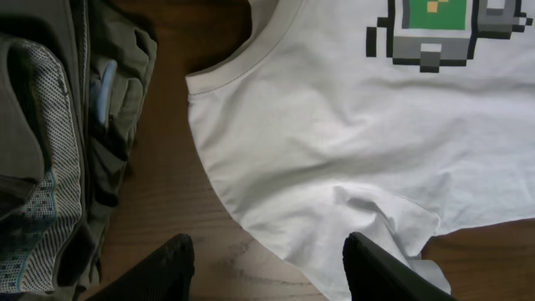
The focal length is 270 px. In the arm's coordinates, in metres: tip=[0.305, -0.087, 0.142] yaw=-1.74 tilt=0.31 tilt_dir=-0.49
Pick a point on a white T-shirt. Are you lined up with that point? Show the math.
White T-shirt: pixel (363, 120)
Where the gripper would land: (251, 161)
Error right in the image ≈ 0.100 m
Error up in the image ≈ 0.036 m
Image right, in the arm's axes = (cos(yaw), sin(yaw)) = (cos(-1.74), sin(-1.74)) = (-0.168, -0.986)
Image up, in the arm's axes = (-sin(yaw), cos(yaw)) = (0.986, -0.168)
Move = error right * image right + error up * image up = 0.100 * (-0.168, -0.986) + 0.036 * (0.986, -0.168) = (0.019, -0.105) m
New position = tip + move = (0.305, -0.087) + (0.019, -0.105) = (0.324, -0.192) m
Distance to move = sqrt(0.019^2 + (-0.105)^2) = 0.107 m
Lined up (within 0.02 m)? 0.107 >= 0.02, so no
